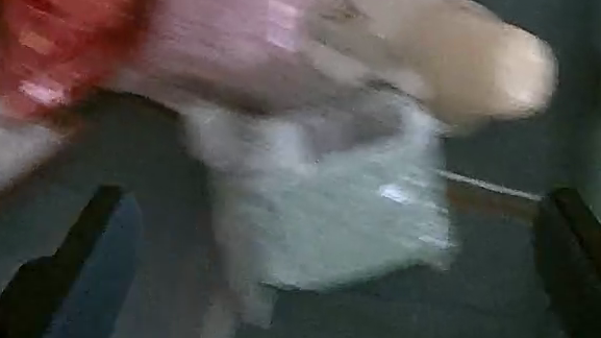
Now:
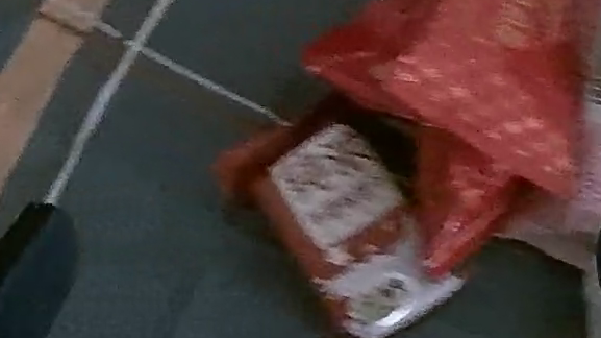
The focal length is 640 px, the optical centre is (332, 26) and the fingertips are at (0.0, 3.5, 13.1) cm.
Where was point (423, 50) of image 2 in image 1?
out of view
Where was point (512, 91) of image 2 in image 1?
out of view
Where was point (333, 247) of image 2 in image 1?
out of view
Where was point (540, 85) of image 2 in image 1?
out of view
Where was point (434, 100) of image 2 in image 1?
out of view
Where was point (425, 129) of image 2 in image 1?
out of view
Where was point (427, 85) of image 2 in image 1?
out of view
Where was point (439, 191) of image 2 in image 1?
[7, 35]
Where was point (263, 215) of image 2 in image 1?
out of view
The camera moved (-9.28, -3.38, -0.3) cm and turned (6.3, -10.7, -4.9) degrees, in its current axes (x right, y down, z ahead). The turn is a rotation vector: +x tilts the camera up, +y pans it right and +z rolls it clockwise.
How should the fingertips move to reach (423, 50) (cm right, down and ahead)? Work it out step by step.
Match in image 1: out of view, so can't triangulate
Estimated depth ≈ 17.7 cm
Right of the camera = (x - centre x) * depth / focal length = (423 - 332) * 17.7 / 640 = 2.5 cm
Down from the camera = (y - centre y) * depth / focal length = (50 - 26) * 17.7 / 640 = 0.7 cm
Offset = (right, down, depth) - fingertips = (2.5, 0.7, 17.7) - (0.0, 3.5, 13.1) = (2.5, -2.8, 4.6) cm
Between the fingers? no
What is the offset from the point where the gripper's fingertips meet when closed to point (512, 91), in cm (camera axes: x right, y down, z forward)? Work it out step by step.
Match in image 1: out of view, so can't triangulate
Estimated depth ≈ 17.9 cm
Right of the camera ≈ 5.2 cm
Down from the camera ≈ 1.9 cm
Offset = (right, down, depth) - fingertips = (5.2, 1.9, 17.9) - (0.0, 3.5, 13.1) = (5.2, -1.6, 4.8) cm
Between the fingers? no
